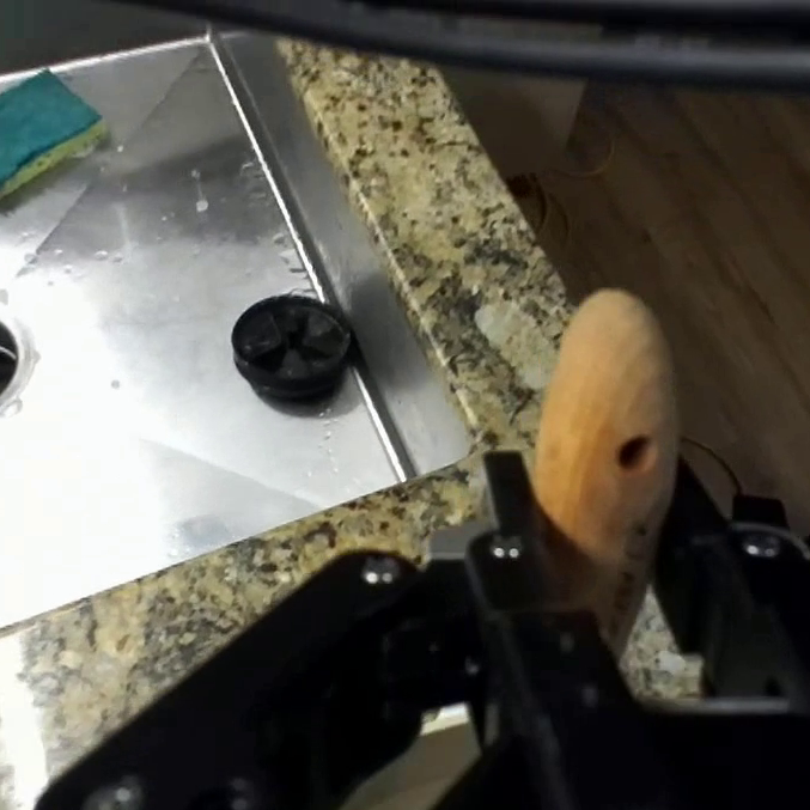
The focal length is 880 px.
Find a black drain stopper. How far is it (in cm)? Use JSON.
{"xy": [290, 336], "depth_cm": 63.2}
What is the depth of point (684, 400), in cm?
151.7
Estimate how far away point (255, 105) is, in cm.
73.4
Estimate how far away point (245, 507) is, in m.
0.60
